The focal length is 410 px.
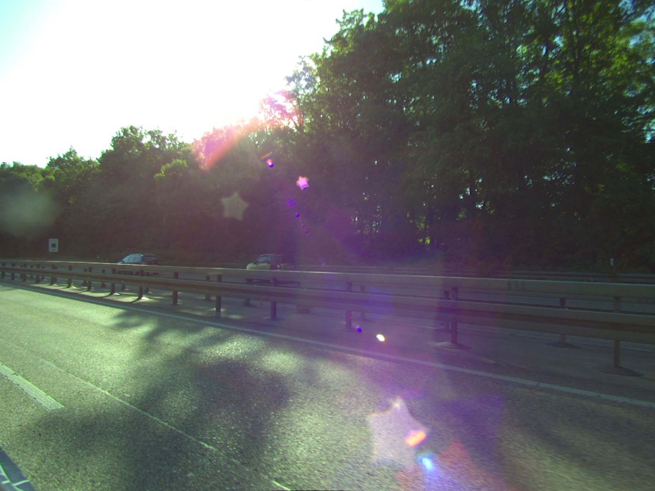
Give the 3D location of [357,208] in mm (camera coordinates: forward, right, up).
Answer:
(25565, 1881, 2269)

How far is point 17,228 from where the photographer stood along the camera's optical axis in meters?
70.2

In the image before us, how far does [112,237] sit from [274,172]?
2640 centimetres

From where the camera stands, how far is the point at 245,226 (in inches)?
1347

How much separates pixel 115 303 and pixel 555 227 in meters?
19.0

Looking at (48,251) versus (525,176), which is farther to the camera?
(48,251)

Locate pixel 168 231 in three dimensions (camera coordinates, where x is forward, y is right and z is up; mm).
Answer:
(41526, -16382, 1414)

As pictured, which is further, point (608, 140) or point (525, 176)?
point (525, 176)

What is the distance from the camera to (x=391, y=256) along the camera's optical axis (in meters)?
25.9

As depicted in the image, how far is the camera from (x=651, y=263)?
1781cm

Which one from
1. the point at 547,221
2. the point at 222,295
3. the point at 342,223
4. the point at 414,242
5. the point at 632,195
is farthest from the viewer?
the point at 342,223

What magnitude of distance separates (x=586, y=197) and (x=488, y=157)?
15.9 feet

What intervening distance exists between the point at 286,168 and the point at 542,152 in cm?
1777

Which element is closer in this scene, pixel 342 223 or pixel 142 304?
pixel 142 304

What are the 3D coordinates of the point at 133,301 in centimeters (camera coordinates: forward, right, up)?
(1245, -602, -169)

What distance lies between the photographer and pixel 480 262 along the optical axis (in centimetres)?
2289

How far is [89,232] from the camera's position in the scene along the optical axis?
171ft

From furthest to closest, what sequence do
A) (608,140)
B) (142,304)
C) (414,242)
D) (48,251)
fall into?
(48,251)
(414,242)
(608,140)
(142,304)

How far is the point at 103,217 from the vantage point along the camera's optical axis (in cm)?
4762

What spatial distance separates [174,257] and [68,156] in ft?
116

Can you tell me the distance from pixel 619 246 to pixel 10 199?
89.0 meters

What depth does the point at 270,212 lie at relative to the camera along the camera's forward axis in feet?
106

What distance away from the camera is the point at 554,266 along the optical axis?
2076cm
